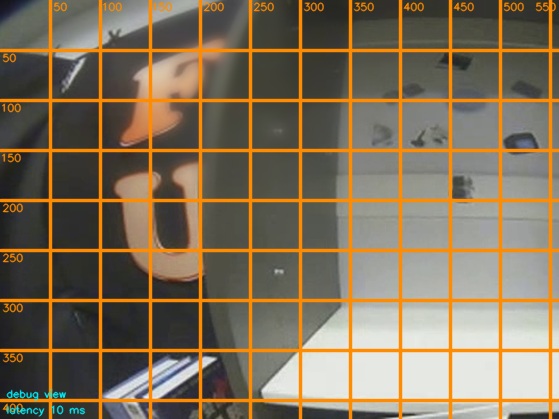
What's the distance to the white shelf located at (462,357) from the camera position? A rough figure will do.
33 centimetres
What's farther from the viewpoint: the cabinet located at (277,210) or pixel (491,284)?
pixel (491,284)
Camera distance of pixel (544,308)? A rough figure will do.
45 centimetres
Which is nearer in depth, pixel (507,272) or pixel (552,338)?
pixel (552,338)
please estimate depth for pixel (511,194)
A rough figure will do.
48 centimetres
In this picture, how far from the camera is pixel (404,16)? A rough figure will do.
54 centimetres
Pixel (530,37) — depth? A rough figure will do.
47 centimetres
